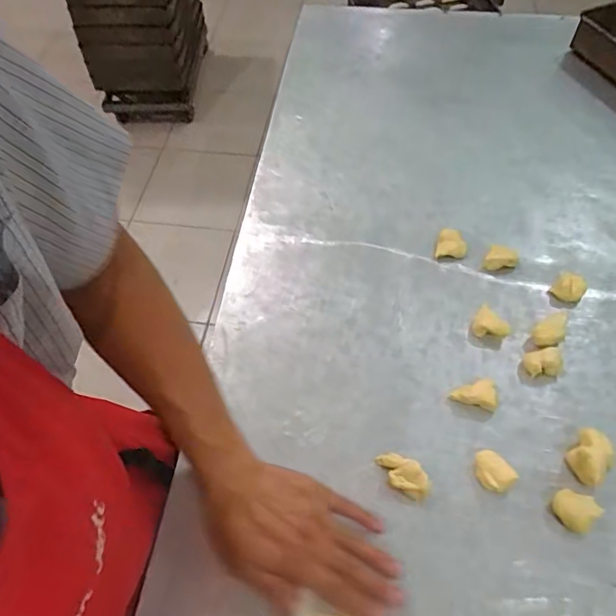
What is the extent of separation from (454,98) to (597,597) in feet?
2.362

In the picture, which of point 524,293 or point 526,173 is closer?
point 524,293

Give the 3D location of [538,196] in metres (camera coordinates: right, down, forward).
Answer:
(0.329, -0.159, 0.730)

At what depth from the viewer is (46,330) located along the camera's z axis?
31.4cm

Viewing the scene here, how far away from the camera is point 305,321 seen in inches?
25.44

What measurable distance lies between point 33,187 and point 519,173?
677 mm

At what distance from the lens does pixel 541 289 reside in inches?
25.49

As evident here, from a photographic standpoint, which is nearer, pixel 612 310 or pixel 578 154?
pixel 612 310

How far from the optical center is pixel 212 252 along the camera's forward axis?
1.842 m

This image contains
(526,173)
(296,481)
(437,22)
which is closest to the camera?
(296,481)

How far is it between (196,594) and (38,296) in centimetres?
33.4

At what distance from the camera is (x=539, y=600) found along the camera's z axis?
474mm

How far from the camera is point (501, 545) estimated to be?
0.499 meters

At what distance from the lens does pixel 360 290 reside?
2.177 feet

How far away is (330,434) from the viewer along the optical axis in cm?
56.1

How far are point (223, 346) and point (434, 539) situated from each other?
1.037 feet

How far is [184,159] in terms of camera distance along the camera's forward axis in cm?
213.2

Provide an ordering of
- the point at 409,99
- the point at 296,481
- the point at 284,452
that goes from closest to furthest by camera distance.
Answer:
the point at 296,481
the point at 284,452
the point at 409,99

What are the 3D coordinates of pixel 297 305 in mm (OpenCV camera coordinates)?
(-14, -3, 656)

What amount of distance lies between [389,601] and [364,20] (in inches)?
38.75

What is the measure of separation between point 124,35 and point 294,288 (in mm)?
1568

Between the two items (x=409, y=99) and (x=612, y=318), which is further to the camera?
(x=409, y=99)

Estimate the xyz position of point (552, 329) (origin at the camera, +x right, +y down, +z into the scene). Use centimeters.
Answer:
(29.2, 2.6, 60.9)
